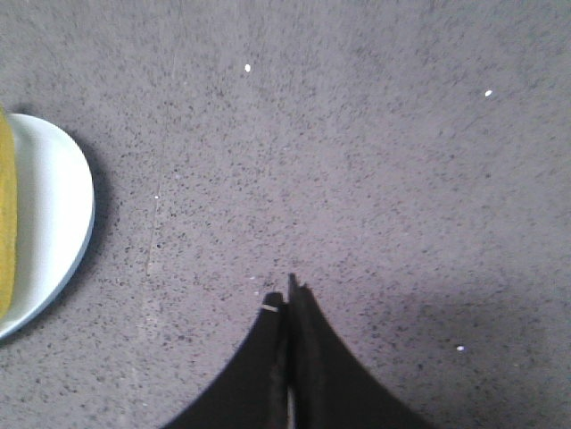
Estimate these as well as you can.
**Pick the nearer of the spot at pixel x=334, y=349 and the spot at pixel x=83, y=248.**
The spot at pixel x=334, y=349.

**Need to know the nearer one: the spot at pixel x=499, y=180 or the spot at pixel x=107, y=85.**
The spot at pixel x=499, y=180.

**Give the 3D distance separating the spot at pixel x=404, y=18 and the spot at pixel x=515, y=178. (in mm)**
169 millimeters.

**Next, the distance between the spot at pixel x=508, y=262 and the spot at pixel x=107, y=85. (in mm)**
337 millimeters.

**If you measured straight from the spot at pixel x=83, y=248 to the spot at pixel x=334, y=349 with a ruler, what would you get (mm)?**
257 millimeters.

